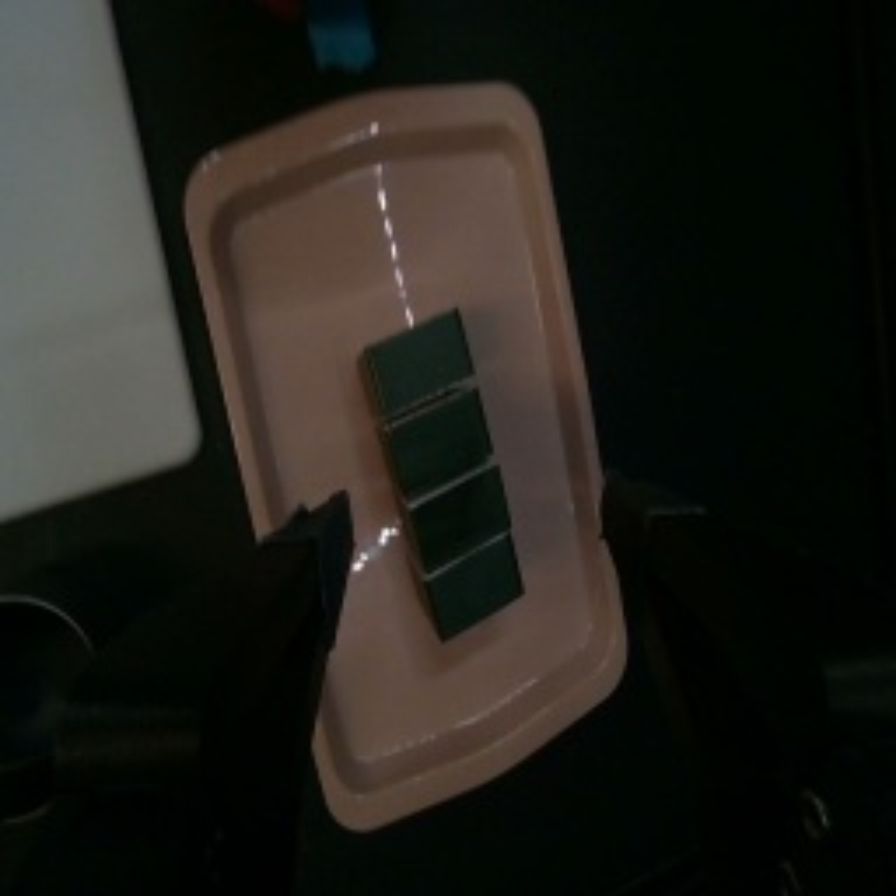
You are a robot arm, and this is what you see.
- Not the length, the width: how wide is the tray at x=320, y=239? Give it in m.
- Something like 0.15 meters.
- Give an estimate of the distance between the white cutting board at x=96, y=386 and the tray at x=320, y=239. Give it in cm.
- approx 9 centimeters
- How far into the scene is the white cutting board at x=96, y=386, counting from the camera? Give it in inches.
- Roughly 8 inches from the viewpoint.
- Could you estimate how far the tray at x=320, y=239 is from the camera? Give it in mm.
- Maybe 222 millimeters.
